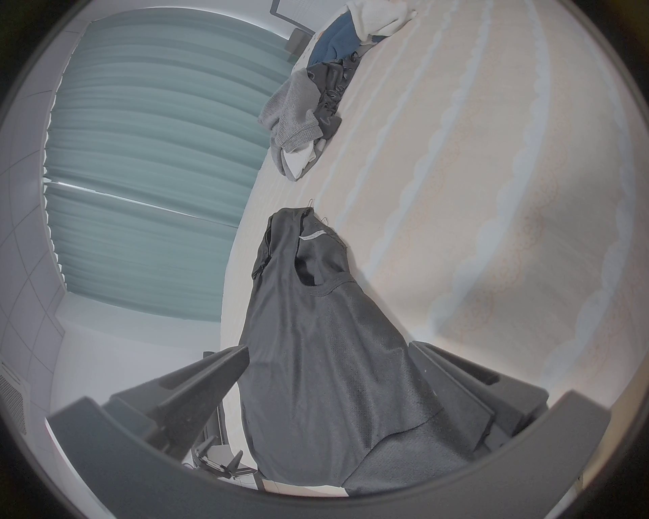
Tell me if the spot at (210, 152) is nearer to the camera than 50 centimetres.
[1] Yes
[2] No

[2]

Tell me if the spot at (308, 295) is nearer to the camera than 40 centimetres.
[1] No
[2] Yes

[2]

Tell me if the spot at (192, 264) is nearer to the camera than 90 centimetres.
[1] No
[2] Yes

[1]

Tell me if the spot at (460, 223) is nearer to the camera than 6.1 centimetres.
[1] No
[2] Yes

[1]

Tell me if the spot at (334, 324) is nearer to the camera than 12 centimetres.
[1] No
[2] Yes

[1]

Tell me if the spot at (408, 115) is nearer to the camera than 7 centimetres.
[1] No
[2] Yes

[1]

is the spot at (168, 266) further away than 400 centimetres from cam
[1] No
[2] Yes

[1]

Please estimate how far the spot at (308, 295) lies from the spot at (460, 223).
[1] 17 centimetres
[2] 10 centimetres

[1]

